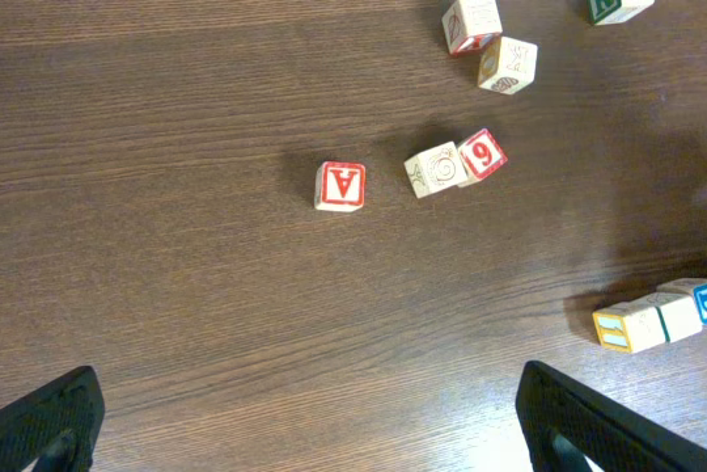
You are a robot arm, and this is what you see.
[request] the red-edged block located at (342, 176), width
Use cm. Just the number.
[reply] 3.4
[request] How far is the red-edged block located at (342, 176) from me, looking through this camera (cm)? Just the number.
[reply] 29.4
